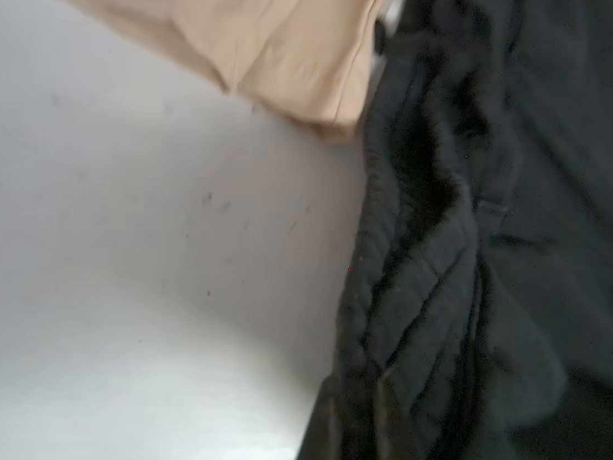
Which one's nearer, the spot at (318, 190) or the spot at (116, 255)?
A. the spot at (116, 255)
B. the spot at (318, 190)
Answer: A. the spot at (116, 255)
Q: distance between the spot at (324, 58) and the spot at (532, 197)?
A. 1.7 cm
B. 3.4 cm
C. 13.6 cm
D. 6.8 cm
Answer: C. 13.6 cm
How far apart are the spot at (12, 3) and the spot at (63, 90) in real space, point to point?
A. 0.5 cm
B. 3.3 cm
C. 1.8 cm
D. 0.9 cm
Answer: B. 3.3 cm
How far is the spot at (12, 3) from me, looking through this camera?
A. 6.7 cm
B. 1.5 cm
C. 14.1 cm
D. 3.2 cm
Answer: C. 14.1 cm
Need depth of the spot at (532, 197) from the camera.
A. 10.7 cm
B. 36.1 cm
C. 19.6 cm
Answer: C. 19.6 cm
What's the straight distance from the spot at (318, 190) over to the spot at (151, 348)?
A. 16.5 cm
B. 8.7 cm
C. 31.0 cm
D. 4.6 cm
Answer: B. 8.7 cm
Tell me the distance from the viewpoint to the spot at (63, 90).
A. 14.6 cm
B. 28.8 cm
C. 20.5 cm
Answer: A. 14.6 cm
